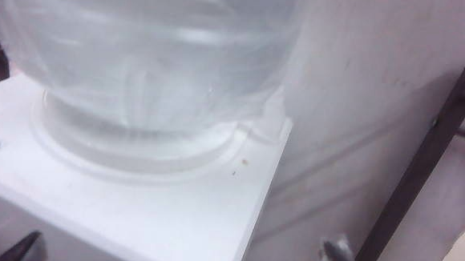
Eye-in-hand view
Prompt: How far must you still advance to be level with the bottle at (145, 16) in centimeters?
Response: 14.2 cm

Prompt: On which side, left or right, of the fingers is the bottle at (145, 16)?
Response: left

